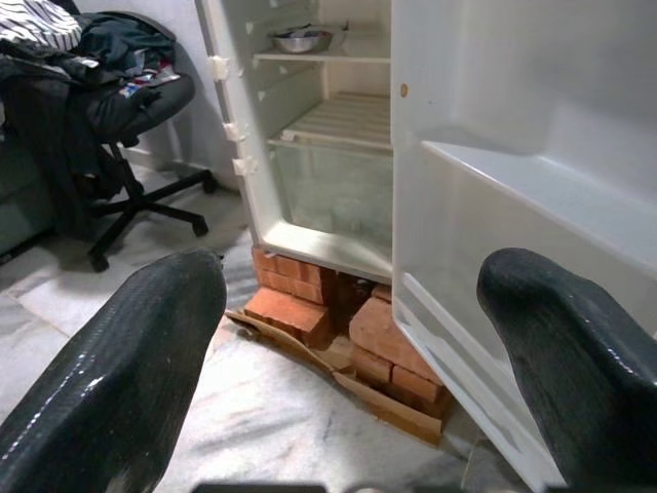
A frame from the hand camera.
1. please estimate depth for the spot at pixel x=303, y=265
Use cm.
101.1
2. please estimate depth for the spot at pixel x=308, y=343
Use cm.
101.6
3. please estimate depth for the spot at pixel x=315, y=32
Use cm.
76.5
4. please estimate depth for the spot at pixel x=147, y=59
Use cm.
130.3
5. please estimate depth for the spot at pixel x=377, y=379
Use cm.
88.9
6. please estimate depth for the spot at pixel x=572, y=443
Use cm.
7.0
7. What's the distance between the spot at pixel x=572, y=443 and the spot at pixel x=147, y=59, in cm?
151.7
